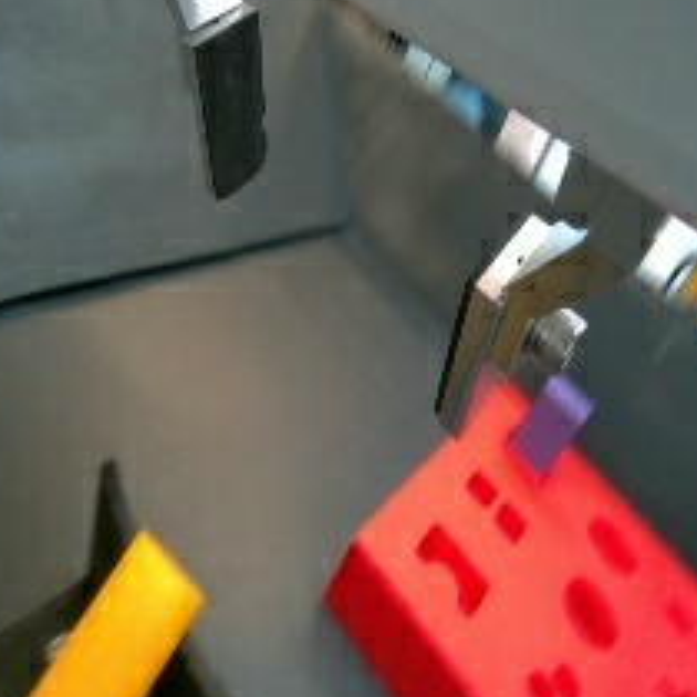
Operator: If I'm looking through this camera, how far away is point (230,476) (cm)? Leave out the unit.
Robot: 34.0
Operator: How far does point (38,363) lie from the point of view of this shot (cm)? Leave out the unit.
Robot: 32.4
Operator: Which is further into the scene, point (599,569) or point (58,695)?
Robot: point (599,569)
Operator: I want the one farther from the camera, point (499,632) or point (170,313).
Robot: point (170,313)
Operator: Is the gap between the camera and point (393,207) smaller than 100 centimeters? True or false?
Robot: true
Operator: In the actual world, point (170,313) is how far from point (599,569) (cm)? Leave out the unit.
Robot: 34.7
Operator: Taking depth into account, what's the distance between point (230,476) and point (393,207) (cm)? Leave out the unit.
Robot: 34.4
